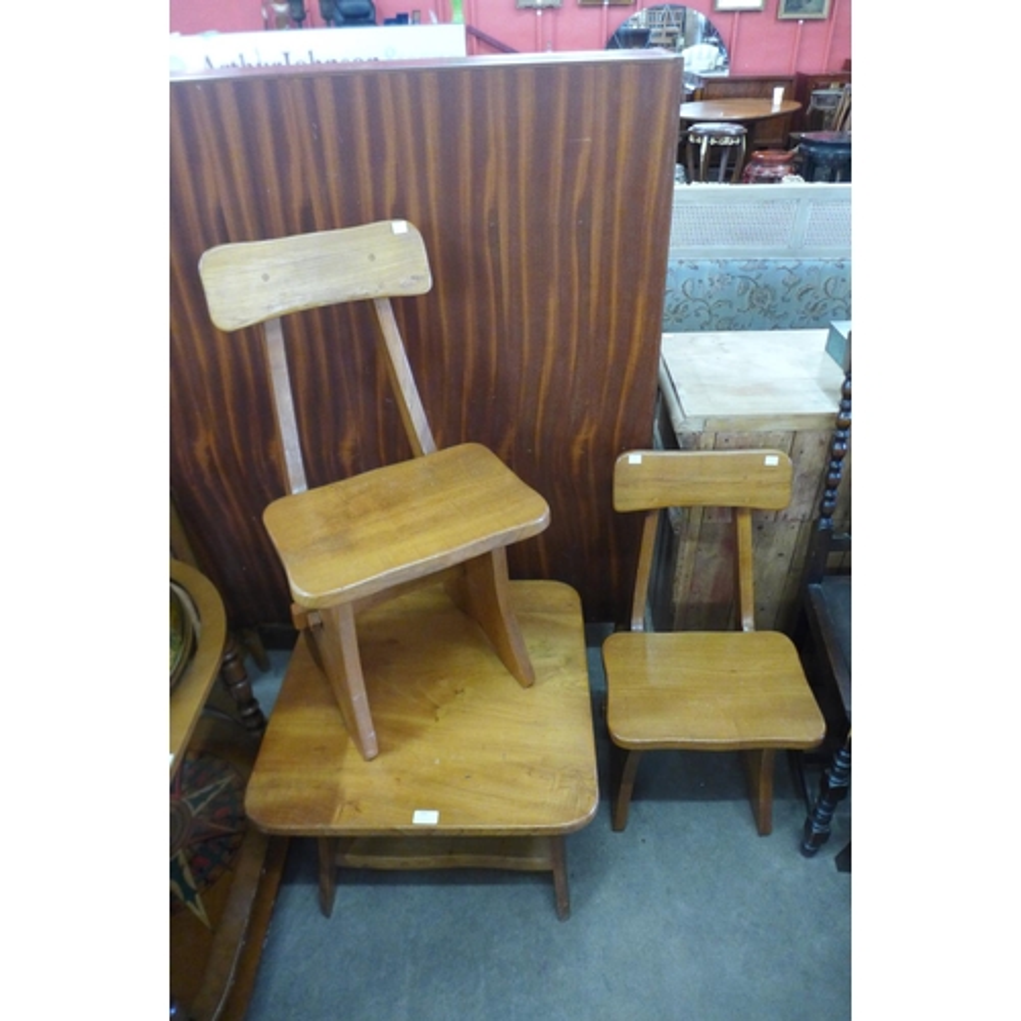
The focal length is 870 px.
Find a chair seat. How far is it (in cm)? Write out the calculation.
Position in the image: (401, 523)
Endpoints: (280, 556), (533, 491)
Size in the image = √((533 − 280)² + (556 − 491)²) = 261 px
True size ≈ 37.0 cm
Depth = focal length × true size ÷ size in the image = 870 × 37.0 ÷ 261 = 123.3 cm
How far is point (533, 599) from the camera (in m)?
1.65
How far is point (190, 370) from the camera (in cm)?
156.1
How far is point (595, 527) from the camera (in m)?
1.78
